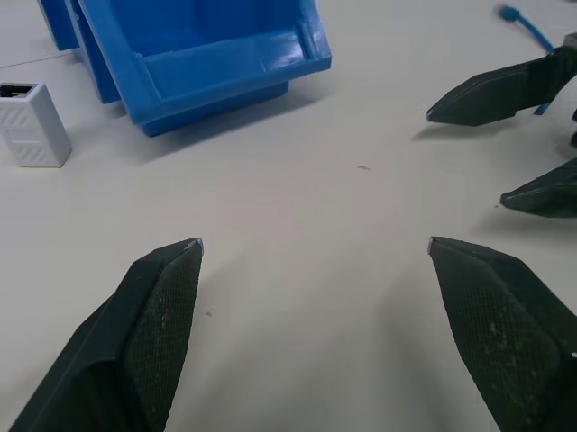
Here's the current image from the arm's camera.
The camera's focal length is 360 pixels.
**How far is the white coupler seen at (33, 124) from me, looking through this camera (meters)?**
Roughly 0.153 meters

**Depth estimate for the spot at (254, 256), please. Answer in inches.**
Roughly 5.3 inches

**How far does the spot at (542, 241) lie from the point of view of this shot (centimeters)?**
Roughly 15.3 centimeters

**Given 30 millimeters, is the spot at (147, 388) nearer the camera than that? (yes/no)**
No

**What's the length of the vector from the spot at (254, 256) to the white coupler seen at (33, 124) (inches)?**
Roughly 4.5 inches

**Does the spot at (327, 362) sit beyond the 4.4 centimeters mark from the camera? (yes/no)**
Yes

